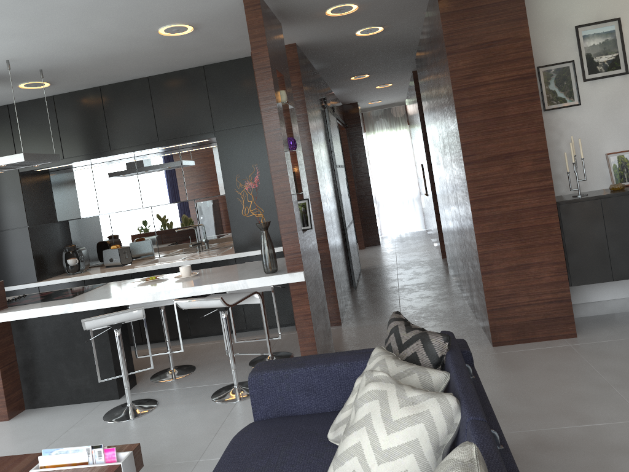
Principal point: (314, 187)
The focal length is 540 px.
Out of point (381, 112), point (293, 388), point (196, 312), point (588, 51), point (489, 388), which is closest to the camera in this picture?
point (293, 388)

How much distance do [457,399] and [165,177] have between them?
4574mm

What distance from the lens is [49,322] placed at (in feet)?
12.9

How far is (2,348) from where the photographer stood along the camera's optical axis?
3.86 meters

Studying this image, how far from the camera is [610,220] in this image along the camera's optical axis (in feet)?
11.9

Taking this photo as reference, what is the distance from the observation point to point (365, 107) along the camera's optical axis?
414 inches

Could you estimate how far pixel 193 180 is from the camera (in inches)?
222

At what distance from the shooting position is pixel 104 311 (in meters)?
3.87

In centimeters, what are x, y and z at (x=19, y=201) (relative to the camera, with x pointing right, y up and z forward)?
(-294, -14, 540)

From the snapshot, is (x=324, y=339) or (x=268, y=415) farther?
(x=324, y=339)

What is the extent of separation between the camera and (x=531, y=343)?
3654mm

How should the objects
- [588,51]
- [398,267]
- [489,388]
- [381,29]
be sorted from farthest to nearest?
1. [398,267]
2. [381,29]
3. [588,51]
4. [489,388]

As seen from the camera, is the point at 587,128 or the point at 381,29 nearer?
the point at 587,128

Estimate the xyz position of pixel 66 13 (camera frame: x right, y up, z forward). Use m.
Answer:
(-1.49, 1.05, 3.26)

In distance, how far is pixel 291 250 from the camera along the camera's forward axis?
3.49 metres

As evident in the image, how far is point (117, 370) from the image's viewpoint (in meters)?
3.90

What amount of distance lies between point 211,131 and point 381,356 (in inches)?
135

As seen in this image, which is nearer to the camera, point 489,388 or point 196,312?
point 489,388

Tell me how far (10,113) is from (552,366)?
525 cm

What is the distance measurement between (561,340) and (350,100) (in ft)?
20.3

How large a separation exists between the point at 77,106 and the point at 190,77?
118 centimetres

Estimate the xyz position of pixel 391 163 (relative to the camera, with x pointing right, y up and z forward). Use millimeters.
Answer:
(1526, 482, 10740)

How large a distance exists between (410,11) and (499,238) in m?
1.98
